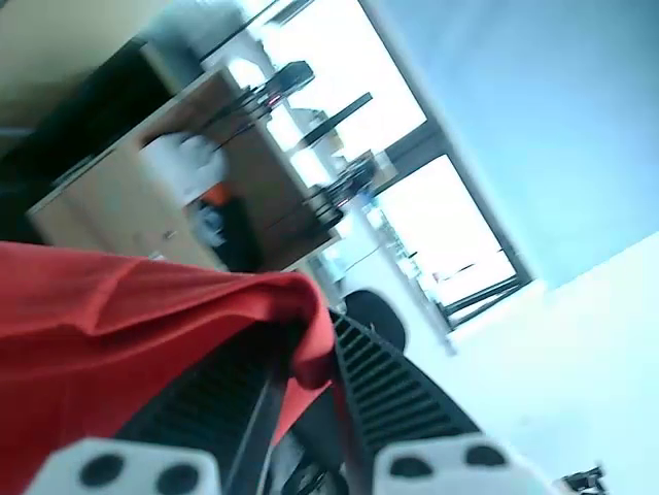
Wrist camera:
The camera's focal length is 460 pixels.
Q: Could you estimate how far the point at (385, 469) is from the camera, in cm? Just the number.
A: 7
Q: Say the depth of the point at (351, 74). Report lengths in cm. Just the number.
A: 222
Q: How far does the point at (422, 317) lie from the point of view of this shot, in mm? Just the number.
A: 2455
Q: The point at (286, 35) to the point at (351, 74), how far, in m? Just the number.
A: 0.36
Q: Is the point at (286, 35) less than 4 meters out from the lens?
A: yes
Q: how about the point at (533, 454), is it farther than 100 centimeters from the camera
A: yes
